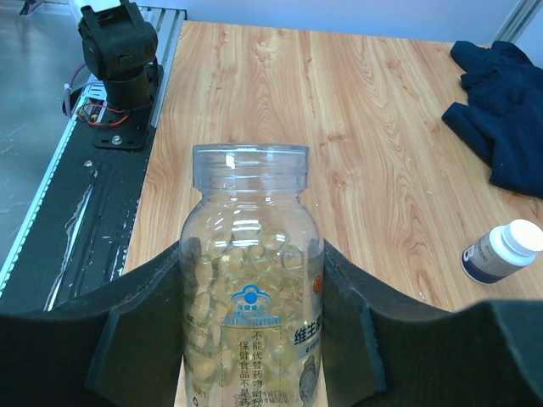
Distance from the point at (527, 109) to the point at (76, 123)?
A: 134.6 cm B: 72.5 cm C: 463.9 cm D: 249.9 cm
B
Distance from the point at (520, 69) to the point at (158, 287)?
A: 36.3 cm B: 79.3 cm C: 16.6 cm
B
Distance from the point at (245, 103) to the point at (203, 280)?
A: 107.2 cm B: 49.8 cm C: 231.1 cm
B
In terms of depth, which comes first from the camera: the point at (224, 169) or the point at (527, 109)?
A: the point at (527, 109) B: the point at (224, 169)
B
